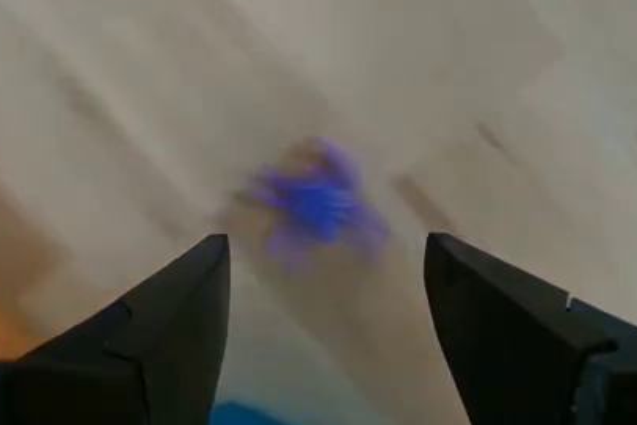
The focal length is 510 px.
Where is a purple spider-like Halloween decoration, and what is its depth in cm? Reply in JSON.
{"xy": [314, 196], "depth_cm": 13.0}
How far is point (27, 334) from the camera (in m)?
0.166
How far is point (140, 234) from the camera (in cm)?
14.7
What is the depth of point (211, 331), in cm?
8.5
